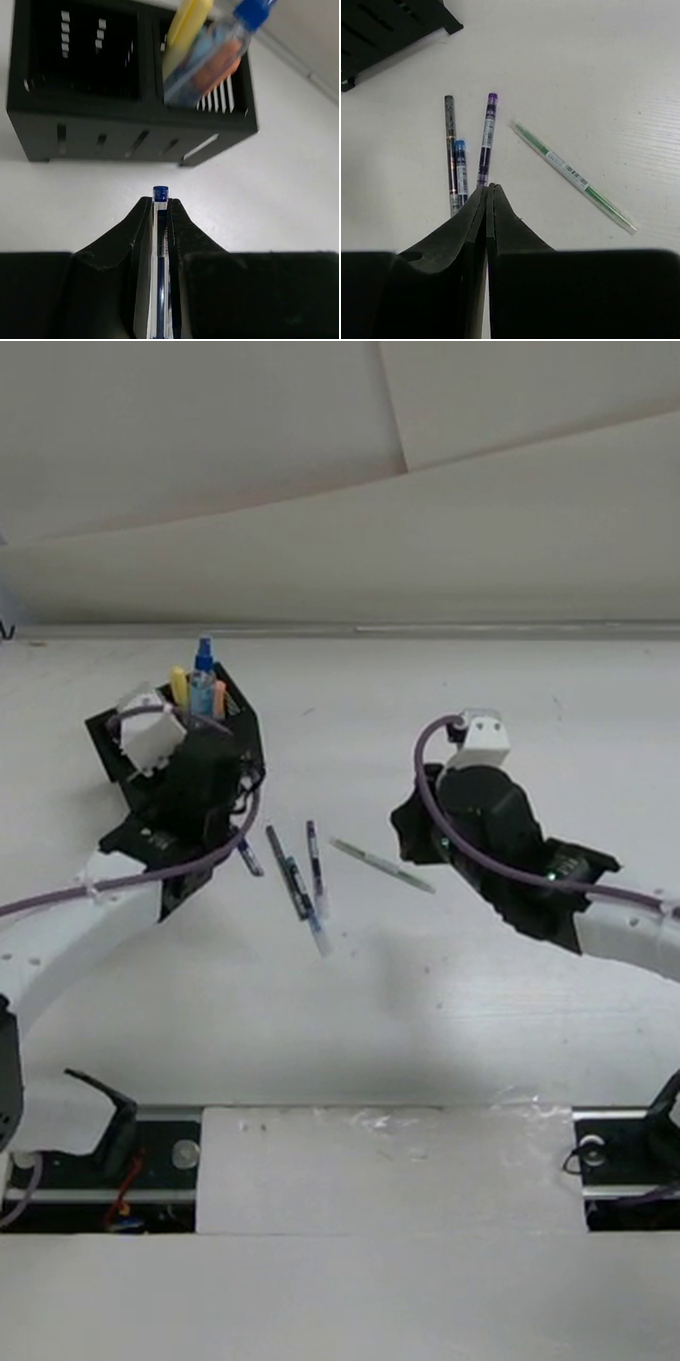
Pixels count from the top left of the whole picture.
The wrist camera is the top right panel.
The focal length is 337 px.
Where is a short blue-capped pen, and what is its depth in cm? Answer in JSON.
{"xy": [460, 167], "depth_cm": 35.0}
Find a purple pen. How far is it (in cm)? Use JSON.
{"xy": [486, 134], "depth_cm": 34.6}
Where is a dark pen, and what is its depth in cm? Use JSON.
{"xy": [450, 134], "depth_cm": 36.3}
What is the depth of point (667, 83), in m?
0.292
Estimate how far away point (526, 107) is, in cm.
33.8
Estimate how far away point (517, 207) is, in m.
0.320
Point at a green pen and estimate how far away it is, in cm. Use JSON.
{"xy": [572, 176], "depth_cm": 30.3}
